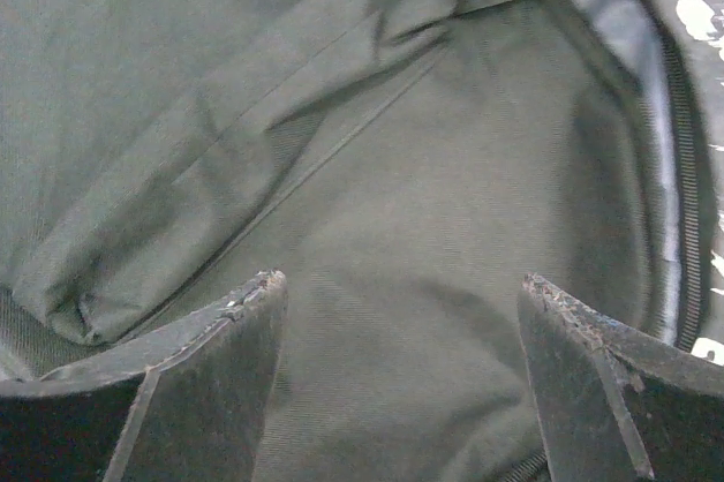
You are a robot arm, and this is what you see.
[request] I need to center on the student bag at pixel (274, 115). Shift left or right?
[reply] Left.
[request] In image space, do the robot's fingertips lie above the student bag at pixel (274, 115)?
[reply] No.
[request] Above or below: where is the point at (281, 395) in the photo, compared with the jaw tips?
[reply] Below.
